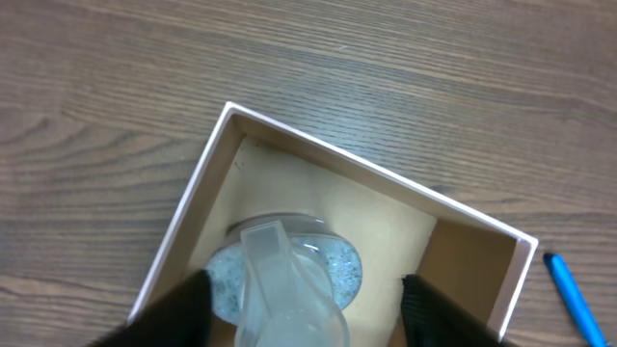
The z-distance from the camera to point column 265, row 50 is 25.9 centimetres.
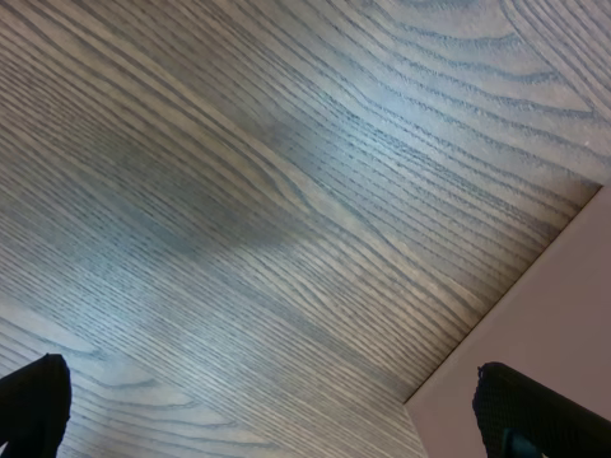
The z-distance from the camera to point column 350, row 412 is 28.4 centimetres.
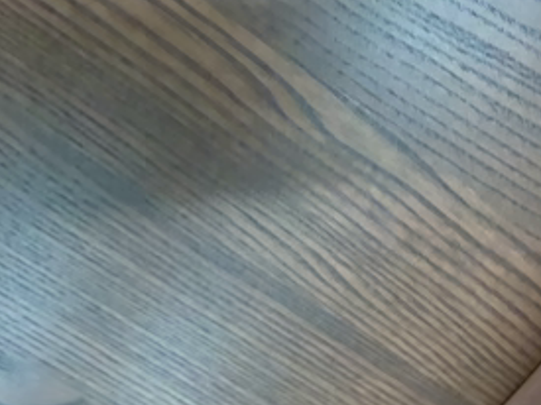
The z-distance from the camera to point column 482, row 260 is 25.4 centimetres.
